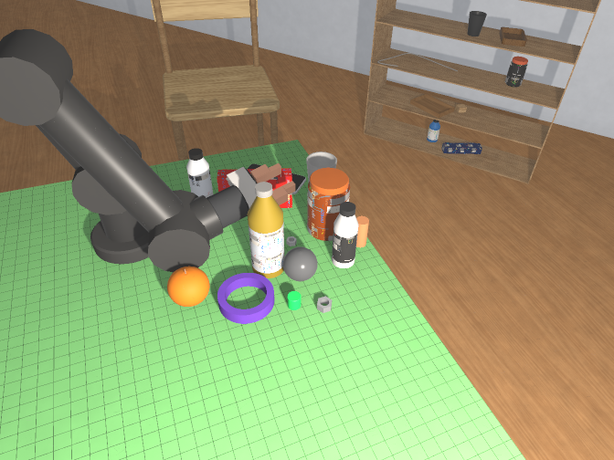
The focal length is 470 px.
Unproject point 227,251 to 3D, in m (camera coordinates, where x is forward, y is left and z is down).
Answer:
(0.984, 0.163, 0.045)

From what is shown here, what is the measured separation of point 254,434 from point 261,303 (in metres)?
0.229

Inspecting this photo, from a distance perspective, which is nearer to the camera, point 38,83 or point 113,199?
point 38,83

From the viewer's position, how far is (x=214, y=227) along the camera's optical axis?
890 mm

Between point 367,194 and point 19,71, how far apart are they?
5.424ft

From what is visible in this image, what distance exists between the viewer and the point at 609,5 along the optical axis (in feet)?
7.533

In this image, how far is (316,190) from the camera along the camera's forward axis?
3.052 ft

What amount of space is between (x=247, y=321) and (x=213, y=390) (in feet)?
0.445

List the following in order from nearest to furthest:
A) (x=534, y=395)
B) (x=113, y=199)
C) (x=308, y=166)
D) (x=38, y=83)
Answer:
(x=38, y=83)
(x=113, y=199)
(x=308, y=166)
(x=534, y=395)

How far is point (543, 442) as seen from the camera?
1.318 meters

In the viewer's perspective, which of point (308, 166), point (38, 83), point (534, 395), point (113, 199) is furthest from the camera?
point (534, 395)

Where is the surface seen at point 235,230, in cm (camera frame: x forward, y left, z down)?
(103.3, 15.6, 0.1)

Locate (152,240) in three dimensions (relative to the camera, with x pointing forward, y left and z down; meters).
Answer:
(0.832, 0.269, 0.018)

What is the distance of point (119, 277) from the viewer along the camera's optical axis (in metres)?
0.928

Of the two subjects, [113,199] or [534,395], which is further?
[534,395]

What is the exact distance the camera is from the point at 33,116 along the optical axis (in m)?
0.738

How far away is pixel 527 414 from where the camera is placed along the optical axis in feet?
4.528

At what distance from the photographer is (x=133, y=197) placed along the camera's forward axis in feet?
2.688

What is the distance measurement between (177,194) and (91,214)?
0.946 ft

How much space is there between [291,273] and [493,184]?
1.700 metres

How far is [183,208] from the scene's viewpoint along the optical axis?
34.33 inches

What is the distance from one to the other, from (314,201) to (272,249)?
140mm

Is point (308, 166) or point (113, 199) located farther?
point (308, 166)
